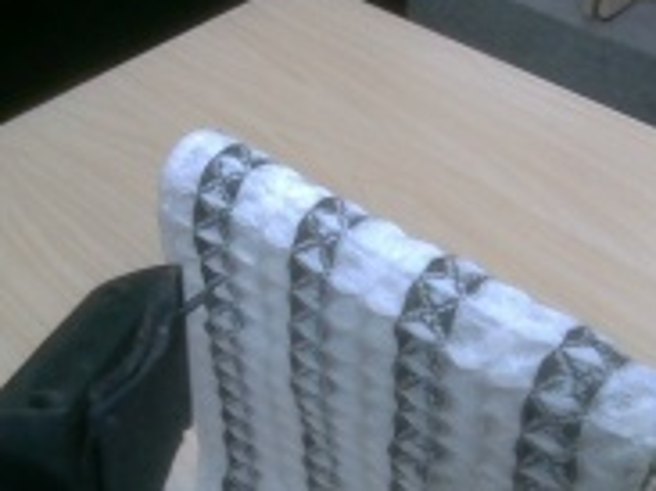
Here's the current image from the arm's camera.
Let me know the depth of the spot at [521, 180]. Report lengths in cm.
48.1
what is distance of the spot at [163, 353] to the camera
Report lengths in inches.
3.4
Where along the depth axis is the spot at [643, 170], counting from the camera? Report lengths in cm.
47.9
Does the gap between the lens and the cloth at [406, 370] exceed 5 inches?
Yes.
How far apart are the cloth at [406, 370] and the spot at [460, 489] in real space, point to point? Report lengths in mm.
34
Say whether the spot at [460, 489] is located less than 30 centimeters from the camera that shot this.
Yes.
